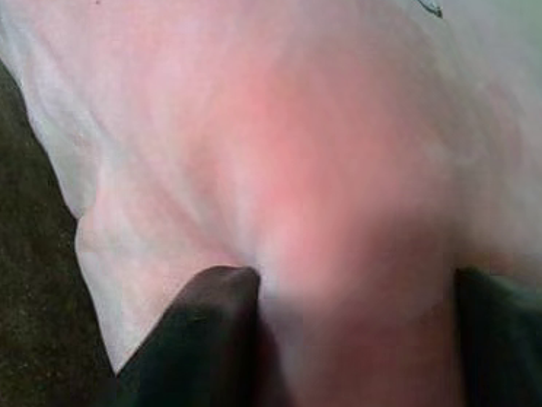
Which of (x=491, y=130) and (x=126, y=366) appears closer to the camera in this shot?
(x=126, y=366)

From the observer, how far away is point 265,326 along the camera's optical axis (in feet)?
0.285

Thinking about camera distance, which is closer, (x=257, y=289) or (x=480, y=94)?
(x=257, y=289)

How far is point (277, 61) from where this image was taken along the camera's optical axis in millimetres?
94

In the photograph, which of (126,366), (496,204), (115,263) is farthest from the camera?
(115,263)

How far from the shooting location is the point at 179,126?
103 mm

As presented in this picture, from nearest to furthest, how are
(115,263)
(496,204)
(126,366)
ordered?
(126,366) < (496,204) < (115,263)

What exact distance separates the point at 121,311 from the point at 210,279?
0.182 ft

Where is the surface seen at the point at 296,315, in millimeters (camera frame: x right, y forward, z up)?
(4, 85, -16)

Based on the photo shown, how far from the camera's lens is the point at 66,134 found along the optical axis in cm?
15.7

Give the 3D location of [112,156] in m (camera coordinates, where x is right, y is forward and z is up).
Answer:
(-0.034, 0.133, 0.010)

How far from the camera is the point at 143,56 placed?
0.113 metres

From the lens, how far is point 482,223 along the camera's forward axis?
9.6 cm

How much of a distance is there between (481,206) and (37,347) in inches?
4.75

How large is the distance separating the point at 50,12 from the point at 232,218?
82mm

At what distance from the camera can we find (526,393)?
0.067m

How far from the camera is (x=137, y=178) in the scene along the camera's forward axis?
12.3 centimetres

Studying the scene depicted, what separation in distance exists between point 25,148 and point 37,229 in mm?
29

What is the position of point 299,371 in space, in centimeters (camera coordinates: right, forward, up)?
(0.4, 8.4, -2.4)

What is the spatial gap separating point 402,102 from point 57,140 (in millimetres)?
106

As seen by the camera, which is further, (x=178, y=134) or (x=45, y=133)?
(x=45, y=133)

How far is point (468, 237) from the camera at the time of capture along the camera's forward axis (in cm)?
9.1
